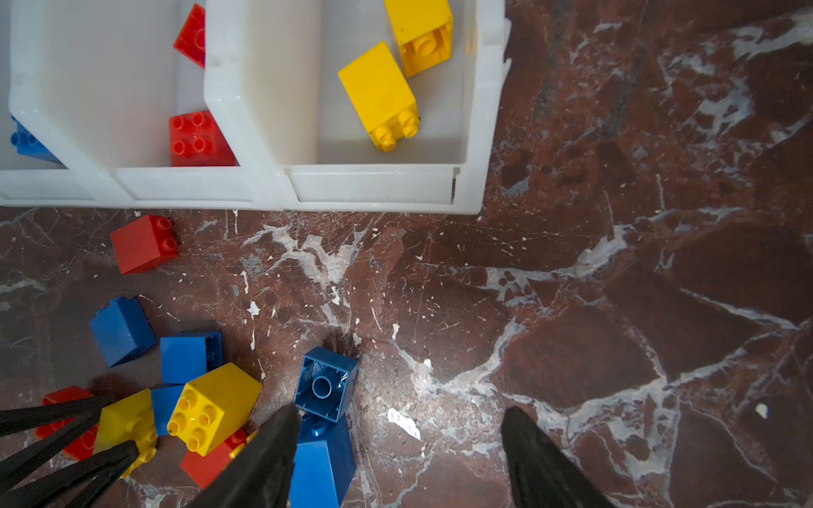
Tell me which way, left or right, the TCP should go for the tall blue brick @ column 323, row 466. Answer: left
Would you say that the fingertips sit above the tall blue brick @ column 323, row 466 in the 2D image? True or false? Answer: true
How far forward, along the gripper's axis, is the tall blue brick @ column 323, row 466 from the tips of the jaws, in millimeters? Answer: 39
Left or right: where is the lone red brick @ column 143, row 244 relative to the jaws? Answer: left
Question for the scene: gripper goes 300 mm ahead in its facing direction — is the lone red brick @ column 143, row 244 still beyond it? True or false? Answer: false
